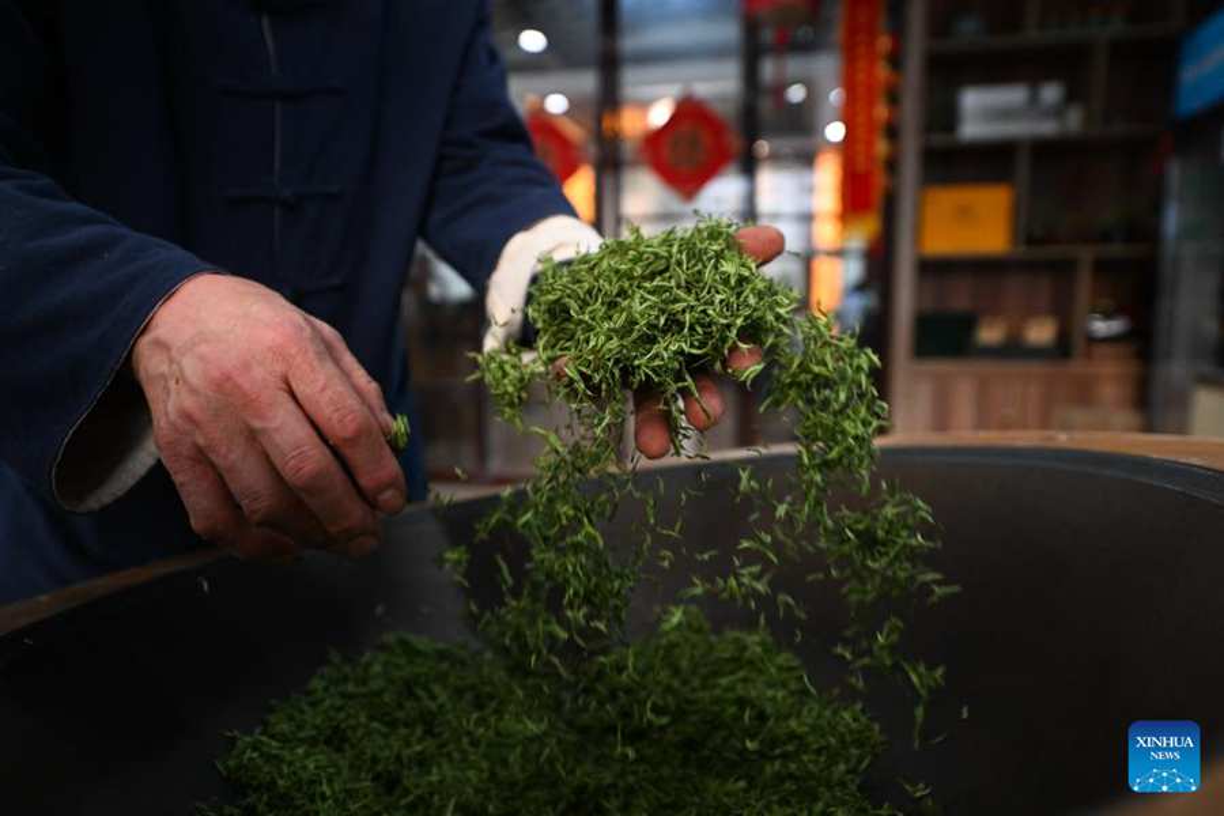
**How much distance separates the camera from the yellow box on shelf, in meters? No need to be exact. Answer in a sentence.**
I'd say 3.7 metres.

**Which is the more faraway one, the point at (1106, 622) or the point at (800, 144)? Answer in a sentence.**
The point at (800, 144) sits farther back.

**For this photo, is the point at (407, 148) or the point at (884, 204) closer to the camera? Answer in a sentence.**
The point at (407, 148) is nearer the lens.

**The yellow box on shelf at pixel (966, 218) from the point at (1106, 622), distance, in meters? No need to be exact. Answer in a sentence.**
It comes to 2.9 metres.

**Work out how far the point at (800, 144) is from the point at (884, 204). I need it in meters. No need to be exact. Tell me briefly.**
Just about 0.5 metres.

